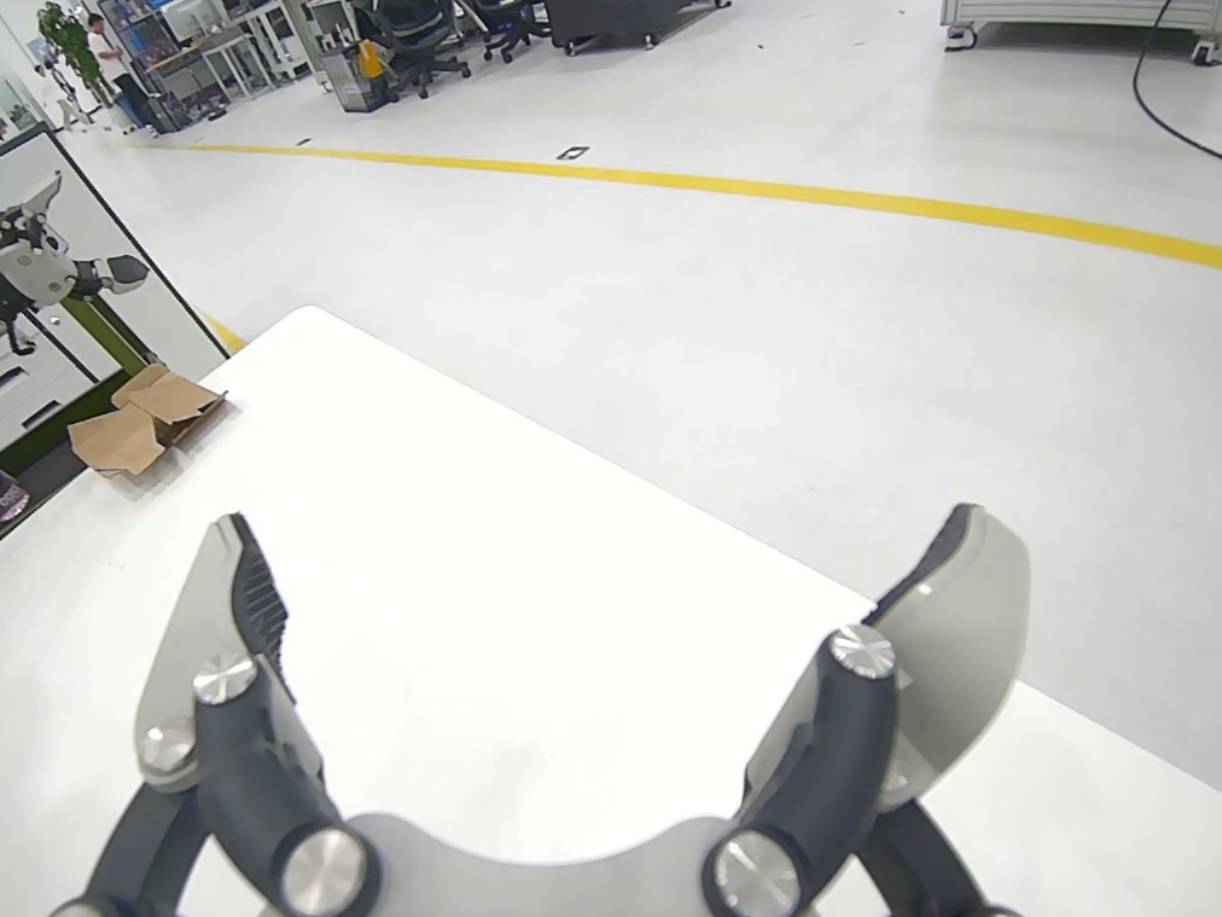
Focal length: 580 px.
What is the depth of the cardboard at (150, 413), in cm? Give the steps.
Physical size ~ 13.0 cm
Edges: (87, 463), (191, 382)
Apparent size = sqrt((191 - 87)**2 + (463 - 382)**2) = 132 px
Distance from the camera = focal length * physical size / apparent size = 580 * 13.0 / 132 = 57.1 cm
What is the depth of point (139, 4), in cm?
288.8
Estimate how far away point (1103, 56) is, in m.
1.997
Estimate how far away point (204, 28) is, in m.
3.049
